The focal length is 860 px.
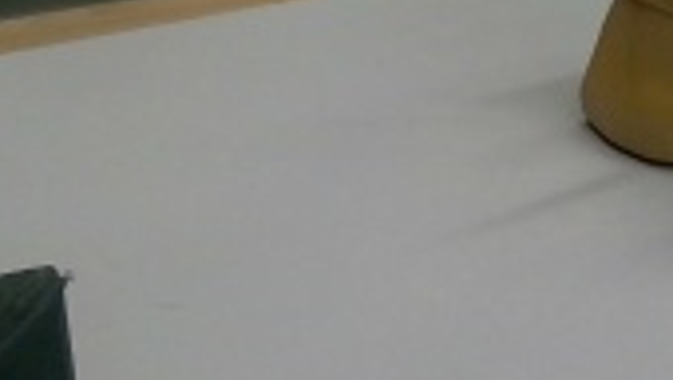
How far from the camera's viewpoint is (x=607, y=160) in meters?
0.341

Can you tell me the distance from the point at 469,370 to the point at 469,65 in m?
0.221

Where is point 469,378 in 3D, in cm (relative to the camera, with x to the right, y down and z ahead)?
(3.7, 5.2, 23.2)

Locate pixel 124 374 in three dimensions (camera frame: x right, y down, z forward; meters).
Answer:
(-0.056, 0.049, 0.232)

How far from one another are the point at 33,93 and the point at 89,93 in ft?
0.074

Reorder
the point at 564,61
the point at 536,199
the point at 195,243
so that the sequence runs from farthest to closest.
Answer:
the point at 564,61 > the point at 536,199 > the point at 195,243

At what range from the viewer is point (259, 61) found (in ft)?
1.372

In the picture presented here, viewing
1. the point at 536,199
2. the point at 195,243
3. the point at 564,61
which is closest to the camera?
the point at 195,243

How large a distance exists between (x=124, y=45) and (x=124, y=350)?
22.5 centimetres

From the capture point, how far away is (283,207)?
12.02 inches

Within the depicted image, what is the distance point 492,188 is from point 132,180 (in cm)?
13.2

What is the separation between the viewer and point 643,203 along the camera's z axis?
12.31 inches

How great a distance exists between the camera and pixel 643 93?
325 millimetres

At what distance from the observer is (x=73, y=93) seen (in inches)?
15.03

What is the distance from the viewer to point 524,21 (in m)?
0.479

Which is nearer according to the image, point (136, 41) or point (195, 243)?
point (195, 243)

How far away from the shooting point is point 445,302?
260mm

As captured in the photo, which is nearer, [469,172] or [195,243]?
[195,243]

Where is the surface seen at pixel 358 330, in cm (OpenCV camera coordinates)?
(0.7, 4.1, 24.9)

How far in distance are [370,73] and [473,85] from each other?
0.160ft

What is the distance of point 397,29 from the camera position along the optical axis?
464 mm

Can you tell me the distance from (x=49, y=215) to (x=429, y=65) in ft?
0.659
